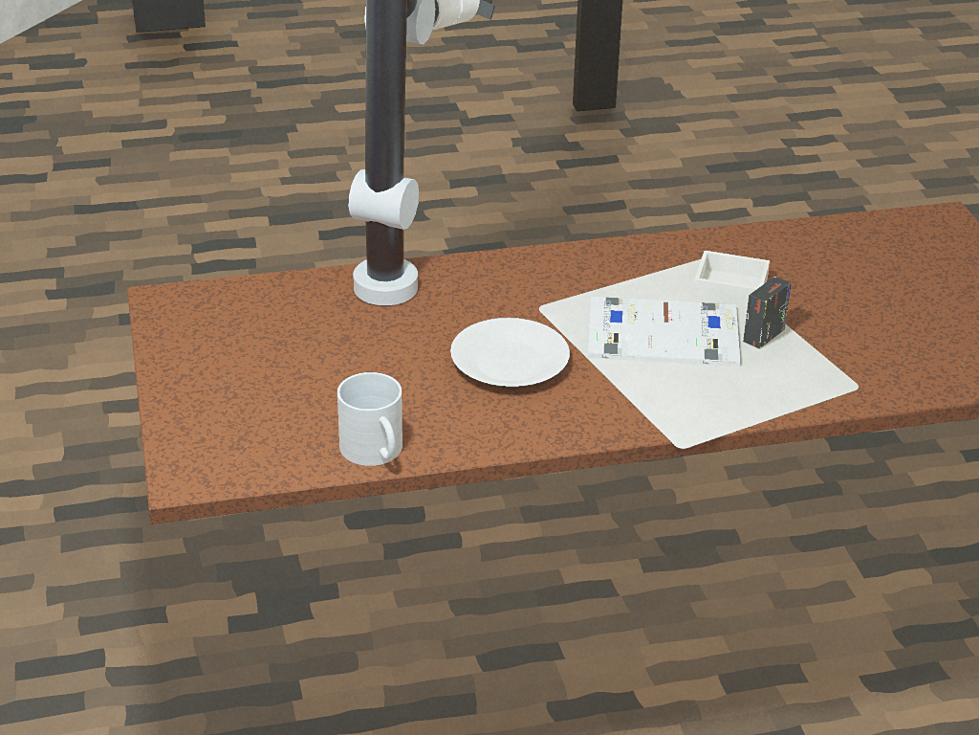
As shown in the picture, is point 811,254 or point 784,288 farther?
point 811,254

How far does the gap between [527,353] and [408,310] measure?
22.2 cm

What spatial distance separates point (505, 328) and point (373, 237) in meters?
0.253

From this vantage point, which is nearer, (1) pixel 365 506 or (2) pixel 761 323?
(2) pixel 761 323

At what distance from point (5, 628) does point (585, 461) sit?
1330 millimetres

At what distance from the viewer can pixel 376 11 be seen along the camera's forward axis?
8.315 feet

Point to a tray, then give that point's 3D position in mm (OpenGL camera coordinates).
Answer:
(728, 278), at (394, 147, -2860)

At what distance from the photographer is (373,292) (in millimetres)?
2764

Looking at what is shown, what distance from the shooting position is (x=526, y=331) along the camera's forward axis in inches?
106.49

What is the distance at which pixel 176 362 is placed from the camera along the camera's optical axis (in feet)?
8.682

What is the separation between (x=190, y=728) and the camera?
3.048 metres

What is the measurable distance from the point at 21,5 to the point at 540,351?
3216 millimetres

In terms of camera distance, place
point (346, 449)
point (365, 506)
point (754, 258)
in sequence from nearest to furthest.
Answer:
point (346, 449)
point (754, 258)
point (365, 506)

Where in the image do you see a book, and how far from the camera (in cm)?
(663, 331), 271.9 cm

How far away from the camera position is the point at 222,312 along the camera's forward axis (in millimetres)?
2758

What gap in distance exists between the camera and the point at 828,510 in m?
3.559

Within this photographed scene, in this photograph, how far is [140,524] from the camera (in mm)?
3486

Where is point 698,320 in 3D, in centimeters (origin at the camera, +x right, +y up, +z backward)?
(33.0, 7.5, -274.7)

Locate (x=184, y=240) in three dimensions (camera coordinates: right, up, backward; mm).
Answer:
(-768, 318, -4369)
